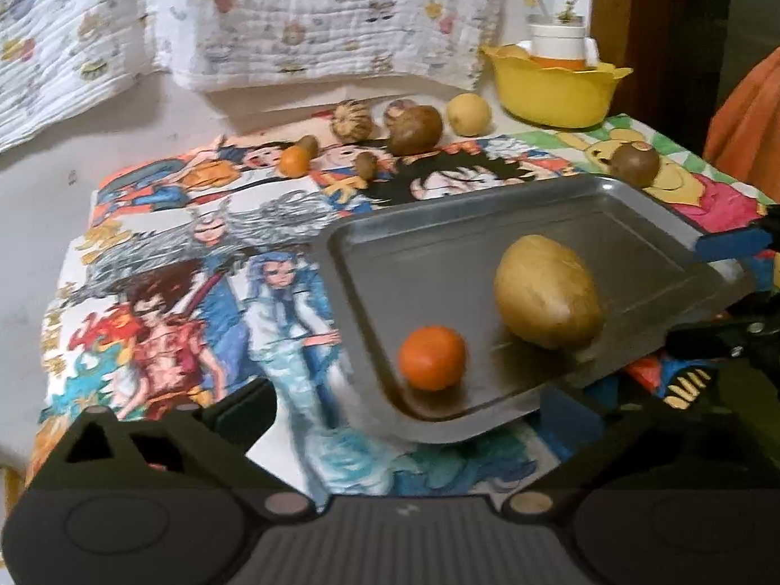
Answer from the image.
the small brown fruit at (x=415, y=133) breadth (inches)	2.3
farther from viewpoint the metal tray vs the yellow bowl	yellow bowl
